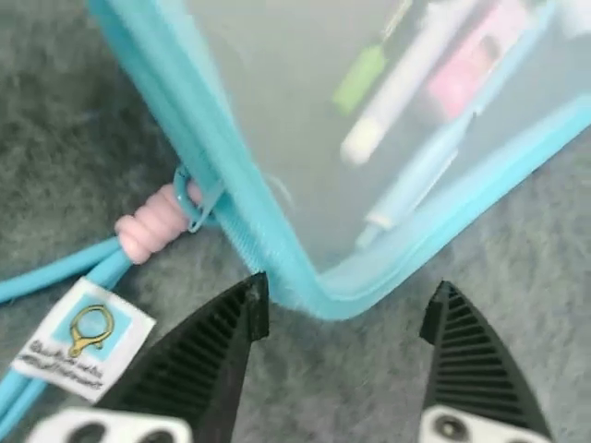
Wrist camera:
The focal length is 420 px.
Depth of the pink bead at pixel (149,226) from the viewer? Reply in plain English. In camera coordinates, the pink bead at pixel (149,226) has a depth of 13.8 cm.
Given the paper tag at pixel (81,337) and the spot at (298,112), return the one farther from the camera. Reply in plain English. In terms of distance to the camera, between the paper tag at pixel (81,337) and the spot at (298,112) the larger belongs to the spot at (298,112).
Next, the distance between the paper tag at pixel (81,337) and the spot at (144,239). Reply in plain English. The direct distance between the paper tag at pixel (81,337) and the spot at (144,239) works out to 3.6 cm.
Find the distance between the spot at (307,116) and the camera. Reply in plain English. From the viewpoint of this photo, the spot at (307,116) is 16.0 cm away.
